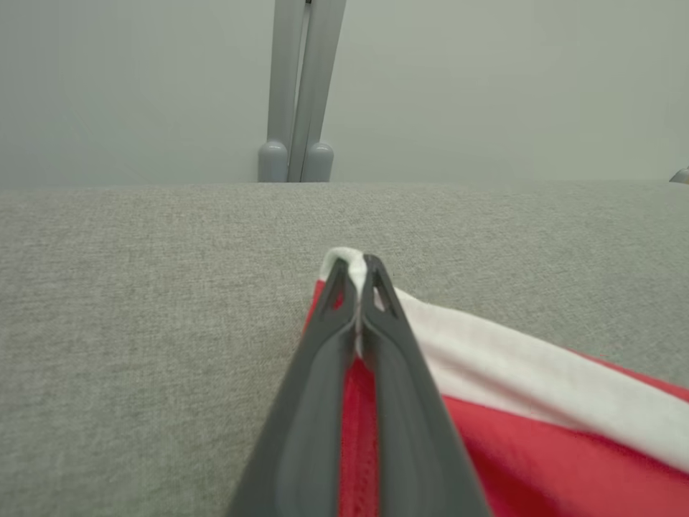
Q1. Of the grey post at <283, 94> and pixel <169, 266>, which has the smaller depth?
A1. pixel <169, 266>

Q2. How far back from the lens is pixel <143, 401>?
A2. approx. 10.4 centimetres

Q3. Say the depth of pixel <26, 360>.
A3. approx. 10.5 centimetres

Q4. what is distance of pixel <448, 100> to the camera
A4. approx. 49.7 centimetres

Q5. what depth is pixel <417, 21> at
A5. approx. 40.8 centimetres

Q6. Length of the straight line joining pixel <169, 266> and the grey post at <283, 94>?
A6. approx. 35.8 centimetres

